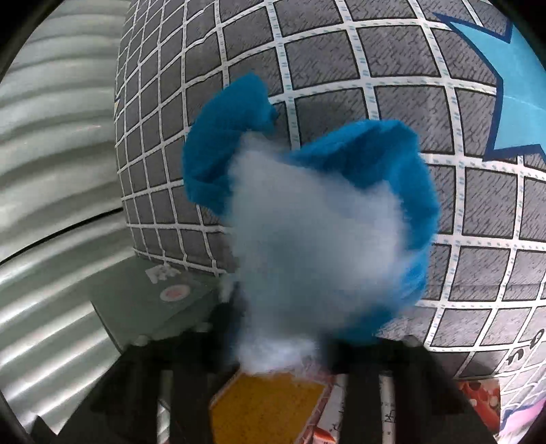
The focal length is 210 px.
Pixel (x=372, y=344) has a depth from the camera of 2.7 in.
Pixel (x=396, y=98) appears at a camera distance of 2.8 in.
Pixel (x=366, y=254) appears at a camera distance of 2.8 in.
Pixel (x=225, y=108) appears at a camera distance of 3.0 in.
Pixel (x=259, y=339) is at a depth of 3.4 in.
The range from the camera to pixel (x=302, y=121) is 4.0 in.
